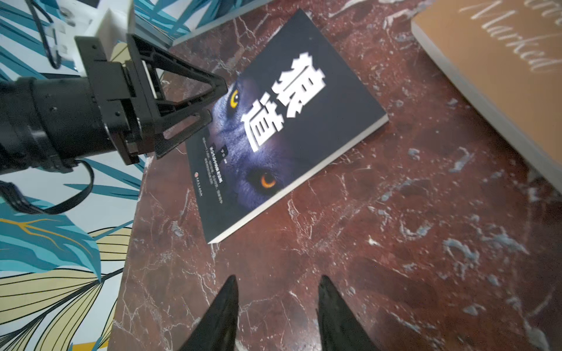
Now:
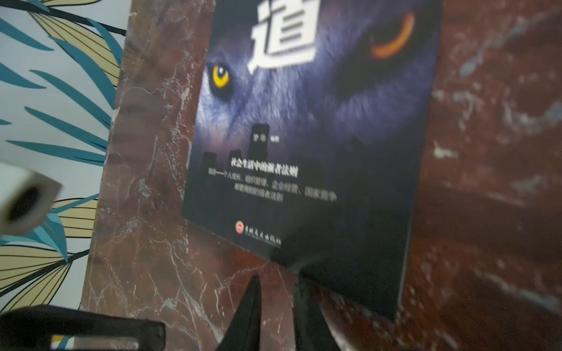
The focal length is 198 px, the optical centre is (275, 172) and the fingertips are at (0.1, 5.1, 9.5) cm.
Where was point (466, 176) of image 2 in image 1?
[383, 257]
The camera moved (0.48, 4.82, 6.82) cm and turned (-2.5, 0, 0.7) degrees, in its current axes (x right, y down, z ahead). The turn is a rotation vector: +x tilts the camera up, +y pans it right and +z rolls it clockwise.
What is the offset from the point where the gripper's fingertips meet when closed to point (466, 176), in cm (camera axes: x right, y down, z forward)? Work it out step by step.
Match in image 1: (383, 257)
Lens distortion: small
Corrected for the turn = (383, 257) rotated by (2.5, 0, -0.7) degrees = (382, 246)
Parallax in x = 382 − 466 = -84 px
Pixels from centre = 382 − 275 = 107 px
Depth = (focal length × move right − pixels from centre × move ahead) ÷ parallax = (198 × 0.48 − 107 × 6.82) ÷ (-84) = (95.04 − 729.74) ÷ (-84) = -634.7 ÷ (-84) = 7.6 cm
Right of the camera = (x − centre x) × depth ÷ focal length = (466 − 275) × 7.6 ÷ 198 = 7.3 cm
Down from the camera = (y − centre y) × depth ÷ focal length = (176 − 172) × 7.6 ÷ 198 = 0.2 cm
Offset = (right, down, depth) − fingertips = (7.3, 0.2, 7.6) − (0.1, 5.1, 9.5) = (7.2, -4.9, -1.9) cm
Would closing now pinch that exact spot? no
